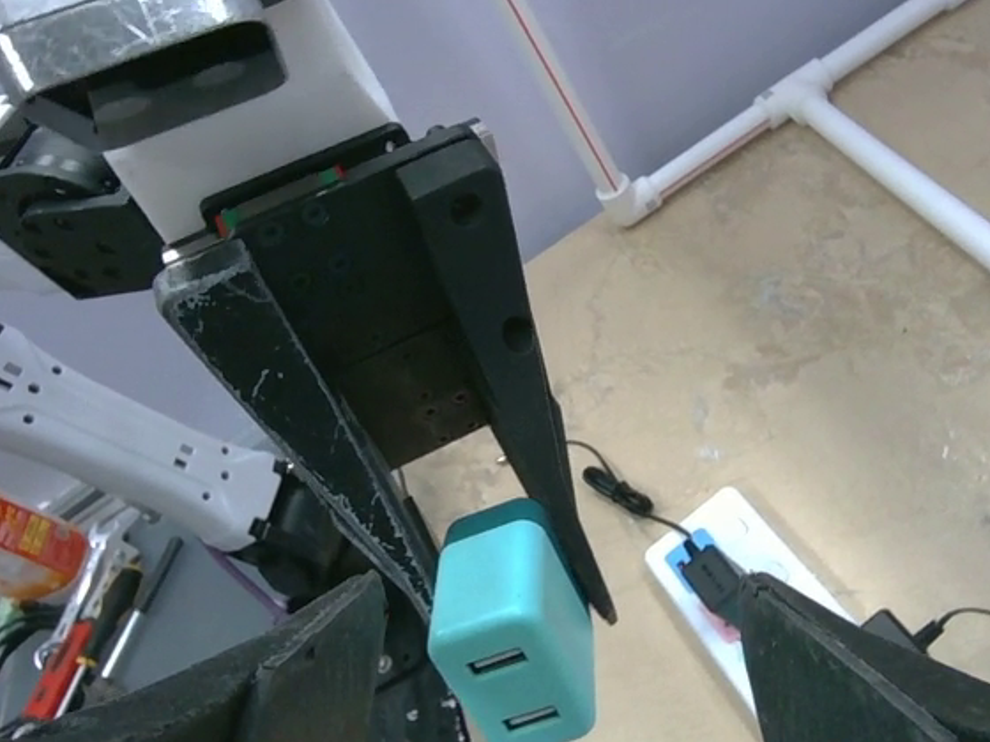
Does the teal two-port plug appear on the left or right relative to the tool tip?
Answer:
left
